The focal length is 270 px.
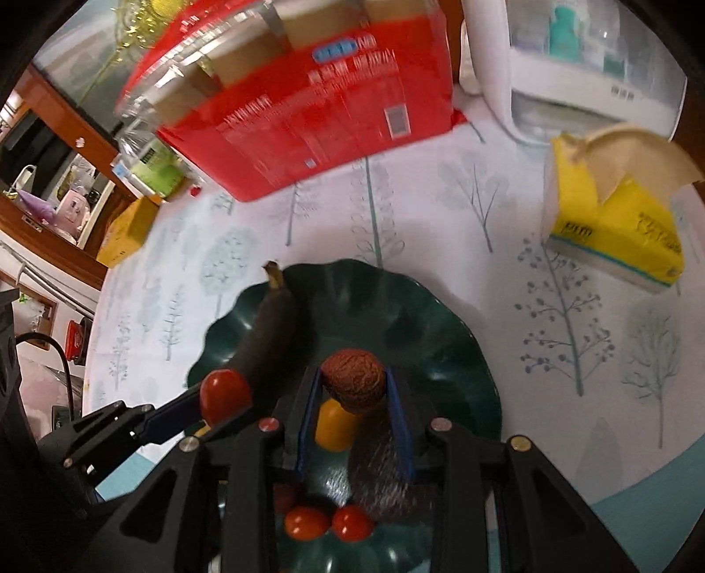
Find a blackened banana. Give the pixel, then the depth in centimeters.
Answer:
(269,326), 18.1 centimeters

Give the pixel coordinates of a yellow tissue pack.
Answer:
[617,221]

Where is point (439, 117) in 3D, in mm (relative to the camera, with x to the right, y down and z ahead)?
(87, -188, 216)

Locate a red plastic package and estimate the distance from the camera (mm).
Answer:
(309, 119), 196 mm

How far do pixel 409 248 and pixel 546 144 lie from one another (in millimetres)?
200

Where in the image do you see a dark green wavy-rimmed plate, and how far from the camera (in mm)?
(441, 318), 154 mm

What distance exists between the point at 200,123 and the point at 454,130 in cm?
25.7

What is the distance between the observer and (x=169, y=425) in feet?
0.350

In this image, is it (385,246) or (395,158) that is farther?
(395,158)

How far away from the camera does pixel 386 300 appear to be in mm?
175

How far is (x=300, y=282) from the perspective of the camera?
19.6 centimetres

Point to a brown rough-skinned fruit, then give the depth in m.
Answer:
(353, 381), 0.114 m

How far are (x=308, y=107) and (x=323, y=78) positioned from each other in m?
0.031

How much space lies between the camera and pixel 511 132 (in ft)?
0.660

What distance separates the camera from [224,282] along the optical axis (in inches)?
10.14

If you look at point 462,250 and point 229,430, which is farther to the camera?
point 462,250

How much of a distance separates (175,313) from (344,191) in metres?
0.239

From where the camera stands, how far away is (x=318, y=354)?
0.621ft

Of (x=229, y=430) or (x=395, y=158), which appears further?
(x=395, y=158)

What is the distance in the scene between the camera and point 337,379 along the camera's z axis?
0.377 ft

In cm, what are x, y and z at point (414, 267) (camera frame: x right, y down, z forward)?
(4.6, -2.7, 19.8)

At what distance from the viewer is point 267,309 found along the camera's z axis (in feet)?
0.609
